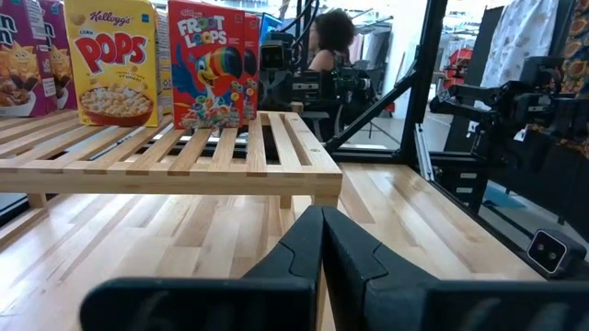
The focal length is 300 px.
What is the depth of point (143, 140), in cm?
26.7
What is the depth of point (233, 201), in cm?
53.0
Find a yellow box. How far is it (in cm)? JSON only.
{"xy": [111, 26], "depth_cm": 27.6}
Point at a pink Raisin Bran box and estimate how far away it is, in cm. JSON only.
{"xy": [28, 84], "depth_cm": 30.5}
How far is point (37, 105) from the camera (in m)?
0.315
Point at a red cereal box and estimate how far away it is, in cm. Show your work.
Location: (205, 24)
Edges: (172, 64), (242, 64)
Size in pixels = 242 - 172 = 70 px
Physical size ≈ 6.9 cm
Distance from the camera = focal length * physical size / size in pixels = 300 * 6.9 / 70 = 29.6 cm
